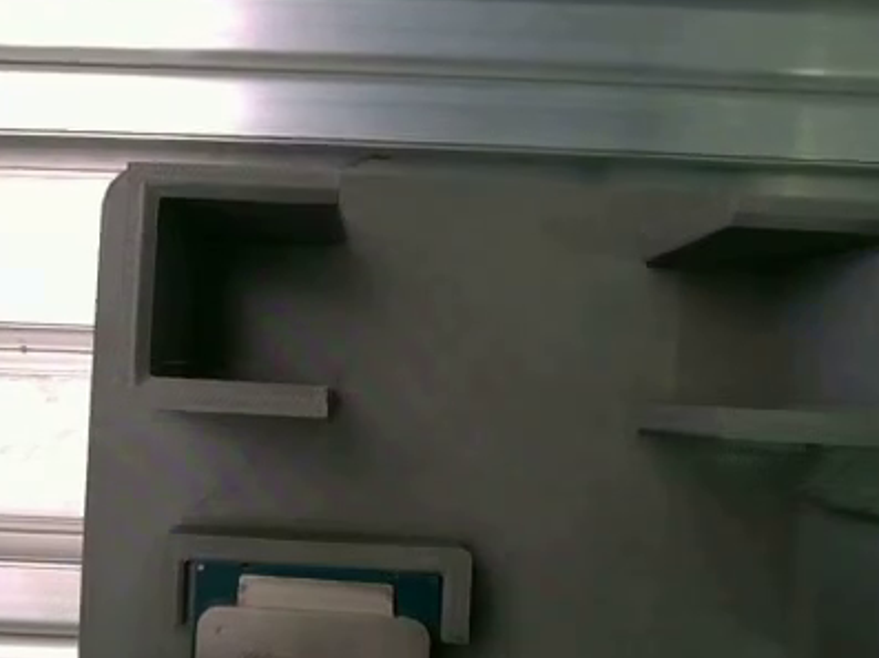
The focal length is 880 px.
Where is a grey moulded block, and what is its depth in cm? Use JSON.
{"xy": [807, 302], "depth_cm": 16.0}
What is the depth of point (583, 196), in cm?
17.4
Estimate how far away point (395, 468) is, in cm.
17.4
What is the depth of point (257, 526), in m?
0.174
